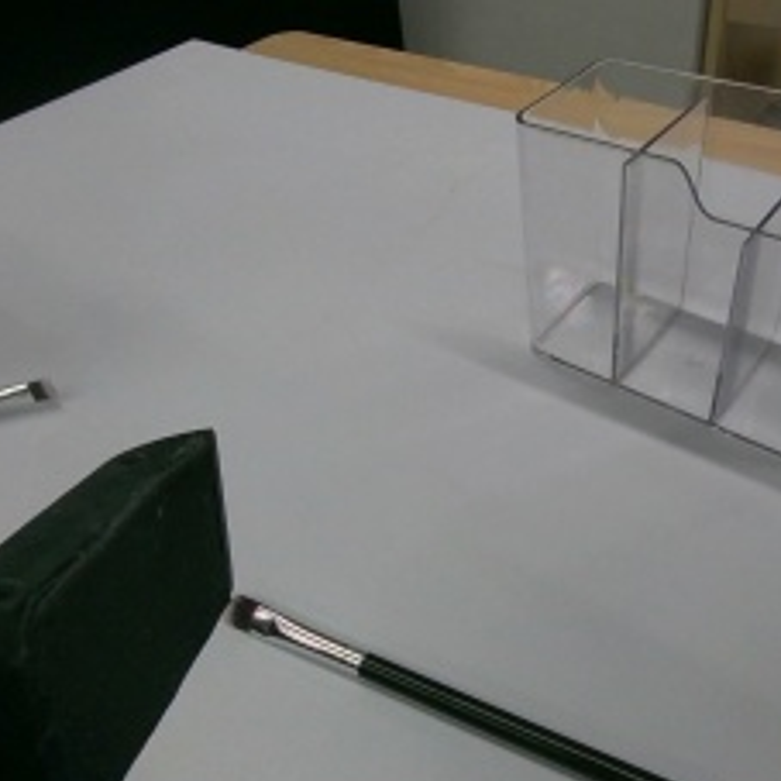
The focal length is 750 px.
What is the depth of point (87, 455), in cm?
29.2
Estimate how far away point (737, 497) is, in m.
0.25
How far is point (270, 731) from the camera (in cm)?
20.9
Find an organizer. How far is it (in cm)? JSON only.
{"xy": [762, 307], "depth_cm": 23.1}
